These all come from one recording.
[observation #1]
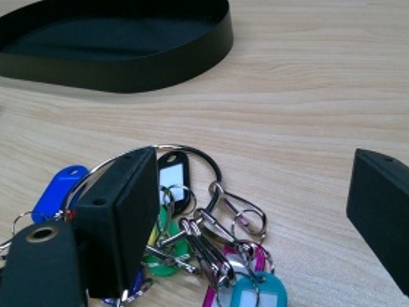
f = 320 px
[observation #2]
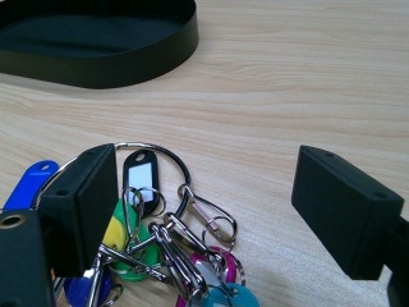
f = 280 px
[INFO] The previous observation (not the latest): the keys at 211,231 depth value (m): 0.15
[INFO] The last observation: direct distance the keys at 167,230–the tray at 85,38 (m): 0.27
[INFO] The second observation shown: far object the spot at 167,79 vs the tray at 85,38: tray at 85,38
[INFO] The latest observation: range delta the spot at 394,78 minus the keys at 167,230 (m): 0.09
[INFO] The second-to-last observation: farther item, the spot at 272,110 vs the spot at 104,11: spot at 104,11
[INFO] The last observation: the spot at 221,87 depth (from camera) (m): 0.22
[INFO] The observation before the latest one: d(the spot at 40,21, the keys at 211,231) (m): 0.41
